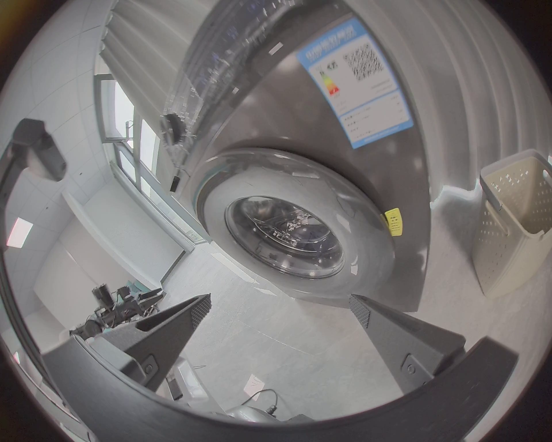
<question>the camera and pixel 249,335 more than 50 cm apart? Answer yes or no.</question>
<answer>yes</answer>
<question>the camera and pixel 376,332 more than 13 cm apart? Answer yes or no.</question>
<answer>no</answer>
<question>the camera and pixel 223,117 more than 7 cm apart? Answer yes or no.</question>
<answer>yes</answer>
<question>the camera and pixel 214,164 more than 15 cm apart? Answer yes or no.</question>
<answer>yes</answer>
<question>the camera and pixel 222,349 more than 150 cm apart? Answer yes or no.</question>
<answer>no</answer>
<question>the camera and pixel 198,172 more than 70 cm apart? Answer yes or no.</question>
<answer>no</answer>
